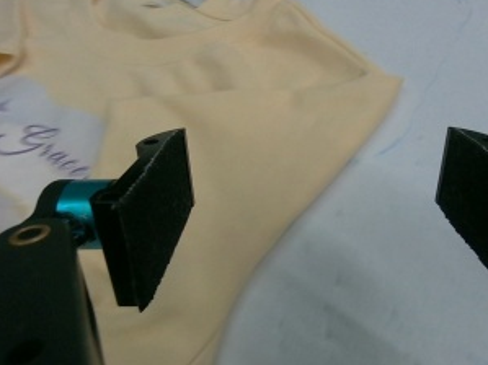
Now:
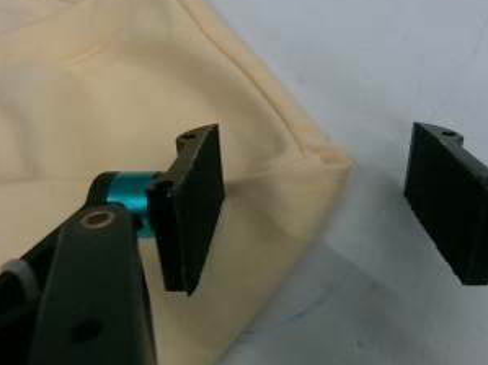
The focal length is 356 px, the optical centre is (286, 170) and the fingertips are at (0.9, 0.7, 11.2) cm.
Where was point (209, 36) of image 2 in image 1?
[319, 30]
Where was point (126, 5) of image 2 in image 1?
[268, 17]
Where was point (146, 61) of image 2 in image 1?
[280, 43]
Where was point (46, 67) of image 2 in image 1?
[225, 46]
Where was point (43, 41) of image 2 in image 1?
[220, 35]
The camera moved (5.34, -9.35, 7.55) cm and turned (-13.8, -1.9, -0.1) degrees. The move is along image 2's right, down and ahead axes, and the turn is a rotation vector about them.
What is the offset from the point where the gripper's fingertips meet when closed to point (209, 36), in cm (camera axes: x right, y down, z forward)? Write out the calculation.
Same point in image 1: (319, 30)
Lens distortion: small
With the camera's turn undone = (319, 30) rotated by (13.8, 1.9, 0.1) degrees = (337, -83)
Shift in x = 337 - 209 = 128 px
Pixels from centre = 337 - 286 = 51 px
Depth = (focal length · move right - pixels from centre · move ahead) / shift = (356 · 5.34 - 51 · 7.55) / 128 = (1901.04 - 385.05) / 128 = 1515.99 / 128 = 11.8 cm
Right of the camera = (x - centre x) · depth / focal length = (209 - 286) · 11.8 / 356 = -2.6 cm
Down from the camera = (y - centre y) · depth / focal length = (36 - 170) · 11.8 / 356 = -4.4 cm
From the fingertips = (right, down, depth) - fingertips = (-2.6, -4.4, 11.8) - (0.9, 0.7, 11.2) = (-3.5, -5.1, 0.6) cm
Between the fingers? no
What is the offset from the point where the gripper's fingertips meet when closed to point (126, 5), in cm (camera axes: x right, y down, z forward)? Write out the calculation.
Same point in image 1: (268, 17)
Lens distortion: small
With the camera's turn undone = (268, 17) rotated by (13.8, 1.9, 0.1) degrees = (278, -99)
Shift in x = 278 - 126 = 152 px
Pixels from centre = 278 - 286 = -8 px
Depth = (focal length · move right - pixels from centre · move ahead) / shift = (356 · 5.34 - (-8) · 7.55) / 152 = (1901.04 - (-60.4)) / 152 = 1961.44 / 152 = 12.9 cm
Right of the camera = (x - centre x) · depth / focal length = (126 - 286) · 12.9 / 356 = -5.8 cm
Down from the camera = (y - centre y) · depth / focal length = (5 - 170) · 12.9 / 356 = -6.0 cm
From the fingertips = (right, down, depth) - fingertips = (-5.8, -6.0, 12.9) - (0.9, 0.7, 11.2) = (-6.7, -6.7, 1.7) cm
Between the fingers? no
